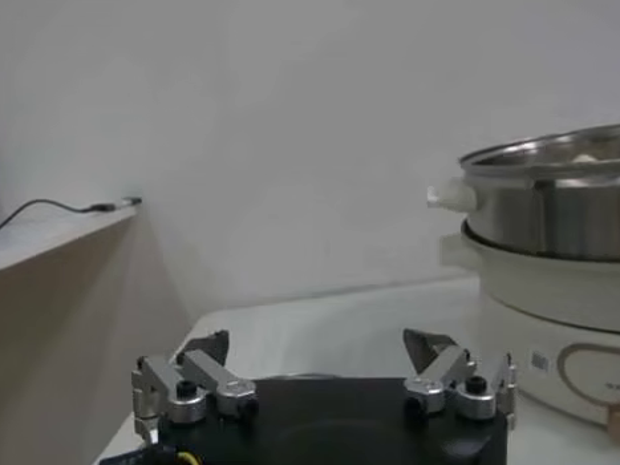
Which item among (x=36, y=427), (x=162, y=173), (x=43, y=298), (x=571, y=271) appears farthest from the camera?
(x=36, y=427)

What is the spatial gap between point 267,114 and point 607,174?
51.1 cm

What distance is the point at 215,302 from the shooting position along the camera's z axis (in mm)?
781

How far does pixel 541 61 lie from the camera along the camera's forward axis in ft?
2.152

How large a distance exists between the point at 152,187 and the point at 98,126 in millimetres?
137

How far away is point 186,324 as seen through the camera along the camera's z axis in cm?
79.7

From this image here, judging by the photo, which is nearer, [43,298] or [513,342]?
[513,342]

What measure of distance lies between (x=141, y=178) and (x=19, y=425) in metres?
0.605

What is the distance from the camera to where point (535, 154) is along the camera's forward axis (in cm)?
52.3

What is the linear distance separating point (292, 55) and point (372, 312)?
41.5 cm

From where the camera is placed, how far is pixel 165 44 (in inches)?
27.43

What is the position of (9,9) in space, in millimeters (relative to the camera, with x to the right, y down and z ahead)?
(-501, -371, 706)

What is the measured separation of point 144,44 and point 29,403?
743 millimetres

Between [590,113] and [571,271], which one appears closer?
[571,271]

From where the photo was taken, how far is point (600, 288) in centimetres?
32.4

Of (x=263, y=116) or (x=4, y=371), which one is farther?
(x=4, y=371)

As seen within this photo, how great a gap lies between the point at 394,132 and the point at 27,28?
2.085ft

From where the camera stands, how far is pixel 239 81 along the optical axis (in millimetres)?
699

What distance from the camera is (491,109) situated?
676 mm

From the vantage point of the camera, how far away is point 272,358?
56.6cm

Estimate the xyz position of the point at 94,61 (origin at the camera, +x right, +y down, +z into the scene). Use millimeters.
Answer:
(-359, -284, 713)

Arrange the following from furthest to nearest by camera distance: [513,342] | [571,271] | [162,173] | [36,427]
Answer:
[36,427]
[162,173]
[513,342]
[571,271]

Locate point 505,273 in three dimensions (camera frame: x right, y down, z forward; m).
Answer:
(0.172, 0.036, 0.391)
